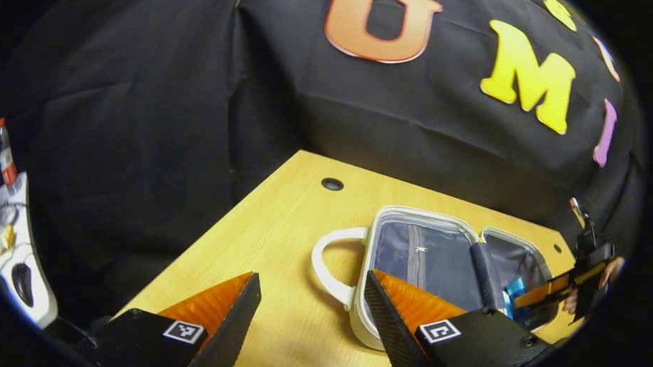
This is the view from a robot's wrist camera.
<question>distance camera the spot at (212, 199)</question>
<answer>It's about 61.2 centimetres away.</answer>
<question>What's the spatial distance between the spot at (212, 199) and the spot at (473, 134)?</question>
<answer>Estimated: 76.2 centimetres.</answer>
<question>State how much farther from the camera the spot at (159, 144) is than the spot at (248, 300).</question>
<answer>By about 33.2 centimetres.</answer>
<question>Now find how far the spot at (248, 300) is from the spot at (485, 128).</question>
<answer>I'd say 62.5 centimetres.</answer>
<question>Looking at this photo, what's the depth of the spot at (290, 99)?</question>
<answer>Roughly 54.2 centimetres from the viewpoint.</answer>
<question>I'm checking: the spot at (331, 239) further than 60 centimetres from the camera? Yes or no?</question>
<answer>No</answer>
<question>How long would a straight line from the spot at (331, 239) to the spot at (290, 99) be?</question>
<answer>I'd say 43.2 centimetres.</answer>
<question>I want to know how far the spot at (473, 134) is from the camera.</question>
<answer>Somewhere near 47.7 centimetres.</answer>
